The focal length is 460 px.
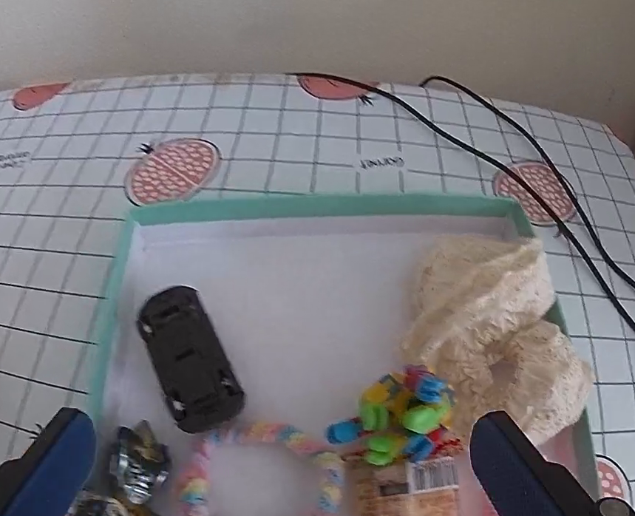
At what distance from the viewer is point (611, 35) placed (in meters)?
0.344

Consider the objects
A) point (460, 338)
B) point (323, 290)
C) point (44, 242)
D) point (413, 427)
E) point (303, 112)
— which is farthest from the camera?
point (303, 112)

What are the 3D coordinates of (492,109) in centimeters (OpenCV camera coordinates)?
(14.7, -12.4, 34.6)

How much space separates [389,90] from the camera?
0.355 metres

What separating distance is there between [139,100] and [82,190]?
10.5cm

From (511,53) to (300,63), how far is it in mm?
213

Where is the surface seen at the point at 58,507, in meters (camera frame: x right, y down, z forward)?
(-0.053, 0.052, 0.073)

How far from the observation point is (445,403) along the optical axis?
0.168m

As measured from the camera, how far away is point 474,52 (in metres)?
0.396

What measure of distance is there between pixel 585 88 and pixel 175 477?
499 millimetres

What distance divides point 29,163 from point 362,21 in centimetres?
32.2

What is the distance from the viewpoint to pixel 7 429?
0.194 metres

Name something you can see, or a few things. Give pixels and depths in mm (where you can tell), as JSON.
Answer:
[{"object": "black cable", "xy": [579, 205]}, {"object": "cream lace scrunchie", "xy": [493, 335]}, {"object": "pastel braided ring", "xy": [260, 490]}, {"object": "black toy car", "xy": [190, 368], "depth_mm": 192}]

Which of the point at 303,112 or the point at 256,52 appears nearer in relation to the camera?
the point at 303,112

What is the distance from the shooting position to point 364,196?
251mm

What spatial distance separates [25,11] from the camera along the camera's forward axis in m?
0.370

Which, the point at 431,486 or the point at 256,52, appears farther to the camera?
the point at 256,52

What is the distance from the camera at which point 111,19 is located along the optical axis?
0.390 meters
